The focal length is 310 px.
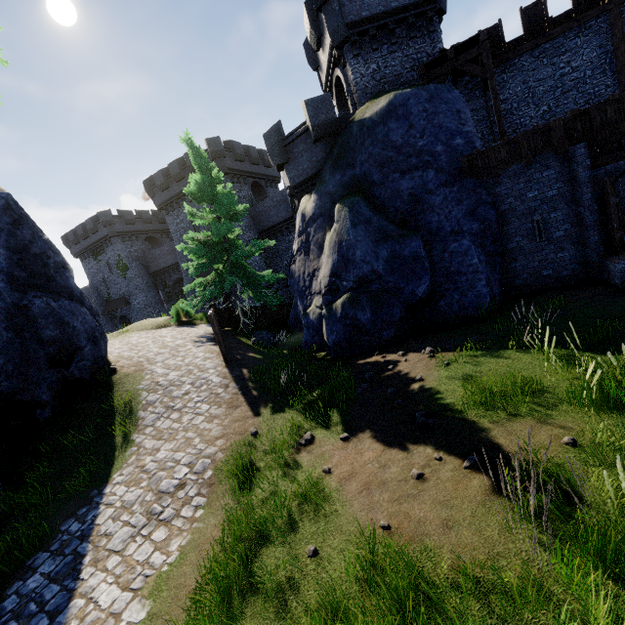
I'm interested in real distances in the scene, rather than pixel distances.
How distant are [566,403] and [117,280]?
4859cm

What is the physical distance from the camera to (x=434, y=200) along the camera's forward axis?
1230cm

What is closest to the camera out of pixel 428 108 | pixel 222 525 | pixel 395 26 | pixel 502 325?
pixel 222 525

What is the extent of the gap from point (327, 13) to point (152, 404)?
19.4 m

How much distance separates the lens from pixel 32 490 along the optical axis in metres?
7.82

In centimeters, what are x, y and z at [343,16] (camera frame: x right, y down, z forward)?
(150, -1441, 1520)

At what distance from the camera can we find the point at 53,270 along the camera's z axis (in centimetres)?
1030

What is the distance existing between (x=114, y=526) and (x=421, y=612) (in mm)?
5906

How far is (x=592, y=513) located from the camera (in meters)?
3.38

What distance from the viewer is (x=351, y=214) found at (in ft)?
42.0

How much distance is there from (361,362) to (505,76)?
56.3 ft

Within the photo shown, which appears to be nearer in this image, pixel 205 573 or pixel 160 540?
pixel 205 573

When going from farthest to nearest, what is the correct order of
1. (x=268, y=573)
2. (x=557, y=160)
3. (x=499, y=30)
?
1. (x=499, y=30)
2. (x=557, y=160)
3. (x=268, y=573)

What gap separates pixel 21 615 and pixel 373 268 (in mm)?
11721

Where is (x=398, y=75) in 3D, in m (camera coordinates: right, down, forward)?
(4.46, -12.23, 16.14)

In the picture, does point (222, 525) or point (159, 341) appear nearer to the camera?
point (222, 525)

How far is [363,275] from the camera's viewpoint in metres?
12.0

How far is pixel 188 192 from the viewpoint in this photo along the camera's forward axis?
53.1ft

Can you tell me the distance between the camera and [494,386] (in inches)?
246

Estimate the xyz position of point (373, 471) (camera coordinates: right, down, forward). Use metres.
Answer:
(1.09, 2.83, 5.57)

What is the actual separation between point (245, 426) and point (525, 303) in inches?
409

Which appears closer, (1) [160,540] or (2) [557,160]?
(1) [160,540]

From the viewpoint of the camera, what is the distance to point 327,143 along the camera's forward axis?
16234 mm
